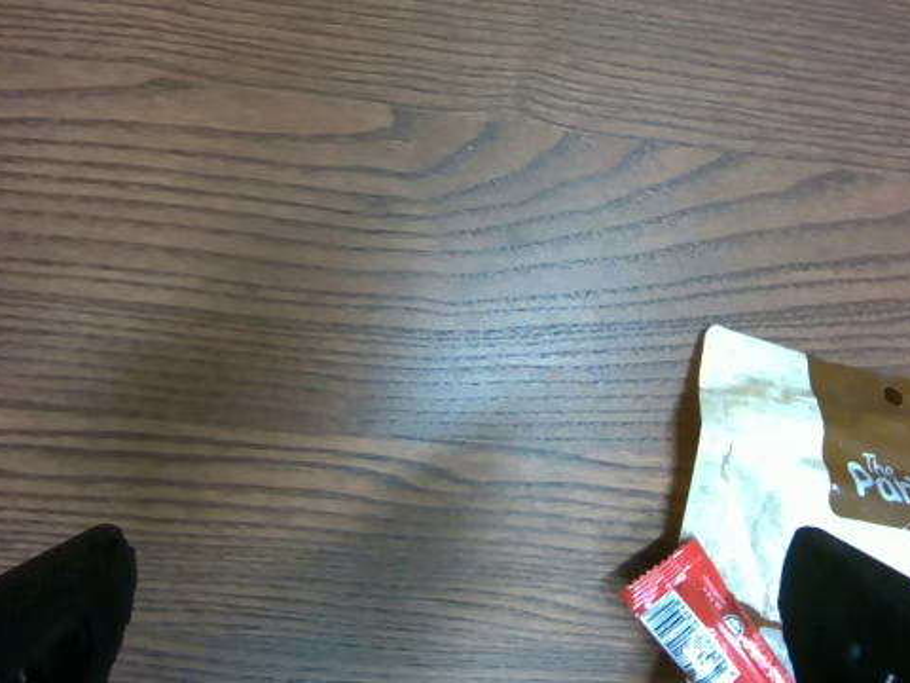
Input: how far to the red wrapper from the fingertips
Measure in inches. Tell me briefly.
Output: 6.0 inches in a straight line.
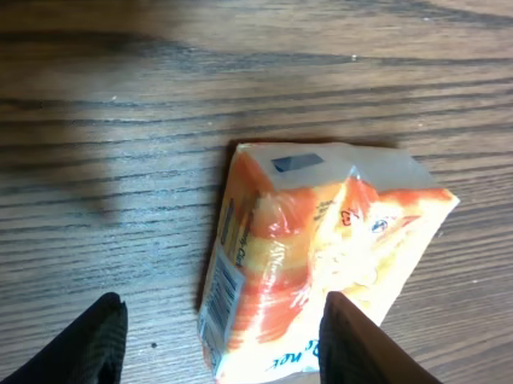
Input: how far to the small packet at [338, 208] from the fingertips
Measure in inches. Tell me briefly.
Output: 1.5 inches in a straight line.
